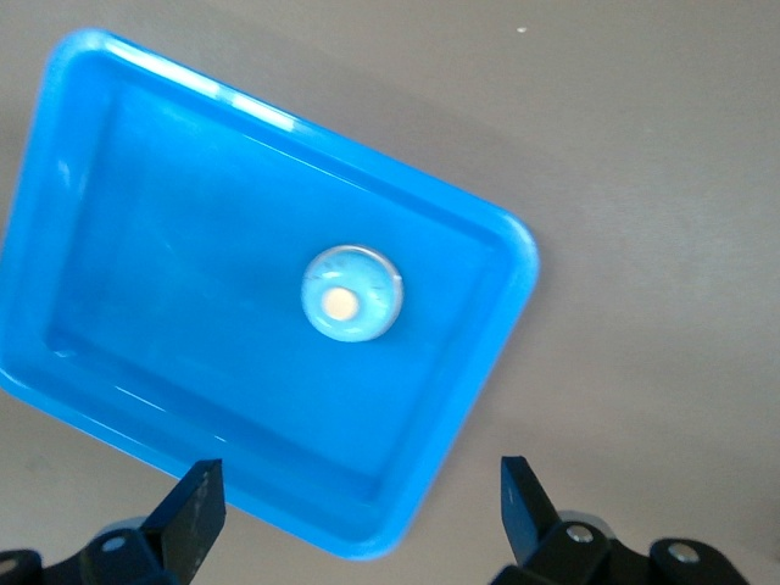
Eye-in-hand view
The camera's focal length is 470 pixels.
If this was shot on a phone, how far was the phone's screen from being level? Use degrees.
about 13°
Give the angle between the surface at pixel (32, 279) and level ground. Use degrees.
about 70°
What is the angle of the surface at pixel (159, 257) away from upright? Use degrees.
about 90°
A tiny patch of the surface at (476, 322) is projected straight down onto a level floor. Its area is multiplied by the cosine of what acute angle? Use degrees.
about 67°
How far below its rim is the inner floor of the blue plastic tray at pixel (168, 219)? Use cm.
about 3.0 cm
